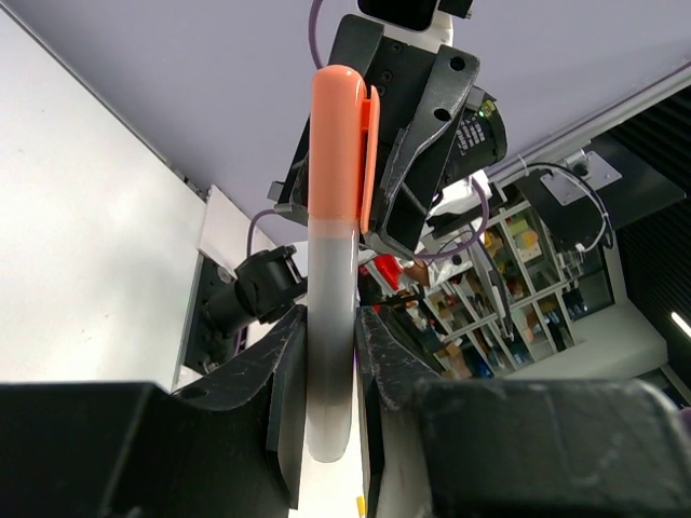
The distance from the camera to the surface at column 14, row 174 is 41.2 centimetres.
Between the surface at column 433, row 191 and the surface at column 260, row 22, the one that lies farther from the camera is the surface at column 260, row 22.
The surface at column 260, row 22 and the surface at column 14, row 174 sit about 39.2 centimetres from each other.
